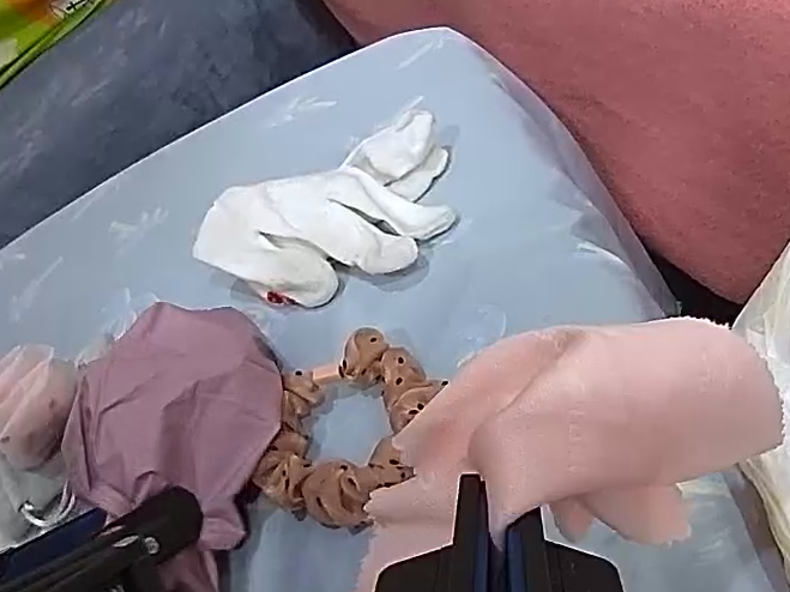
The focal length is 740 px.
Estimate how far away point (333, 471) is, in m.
0.235
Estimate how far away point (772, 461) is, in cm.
18.6
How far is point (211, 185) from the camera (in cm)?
41.0
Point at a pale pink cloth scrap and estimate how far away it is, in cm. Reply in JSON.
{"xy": [578, 422], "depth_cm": 12.5}
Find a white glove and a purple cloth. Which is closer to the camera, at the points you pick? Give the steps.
White glove: pixel (285, 233), depth ≈ 31.4 cm
Purple cloth: pixel (185, 400), depth ≈ 23.4 cm
Compare the depths: 23.4 < 31.4
Answer: purple cloth
